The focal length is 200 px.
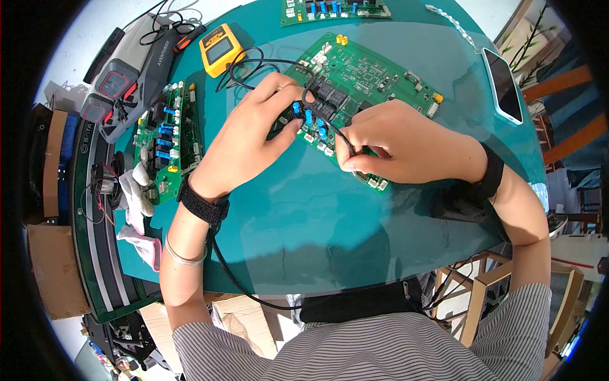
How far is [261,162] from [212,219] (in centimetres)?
7.4

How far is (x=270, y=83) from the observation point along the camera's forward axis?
0.169 meters

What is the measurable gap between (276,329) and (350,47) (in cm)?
137.5

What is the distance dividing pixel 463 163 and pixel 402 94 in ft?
0.443

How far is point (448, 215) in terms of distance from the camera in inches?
7.09

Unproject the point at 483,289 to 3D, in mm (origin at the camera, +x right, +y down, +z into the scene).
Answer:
(523, 303, 389)

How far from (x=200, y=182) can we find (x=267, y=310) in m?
1.075

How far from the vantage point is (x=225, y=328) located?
60.5cm

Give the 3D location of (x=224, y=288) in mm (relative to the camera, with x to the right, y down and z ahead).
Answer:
(-150, 153, 259)

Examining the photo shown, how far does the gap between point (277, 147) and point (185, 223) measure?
12.8cm

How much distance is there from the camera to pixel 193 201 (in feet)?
0.532

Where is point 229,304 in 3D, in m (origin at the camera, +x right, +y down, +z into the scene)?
(-0.366, 0.456, 0.643)

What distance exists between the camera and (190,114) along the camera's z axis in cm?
25.5

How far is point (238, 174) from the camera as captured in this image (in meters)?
0.174

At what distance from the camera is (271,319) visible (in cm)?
98.6

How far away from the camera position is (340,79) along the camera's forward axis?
0.744 feet

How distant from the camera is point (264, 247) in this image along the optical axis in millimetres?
234

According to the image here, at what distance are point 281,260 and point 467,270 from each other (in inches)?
43.94
